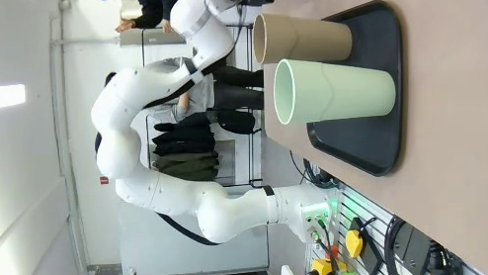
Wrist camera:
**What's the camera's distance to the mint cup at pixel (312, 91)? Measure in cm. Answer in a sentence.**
The mint cup at pixel (312, 91) sits 42.7 centimetres from the camera.

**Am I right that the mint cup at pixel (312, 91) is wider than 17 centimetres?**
No

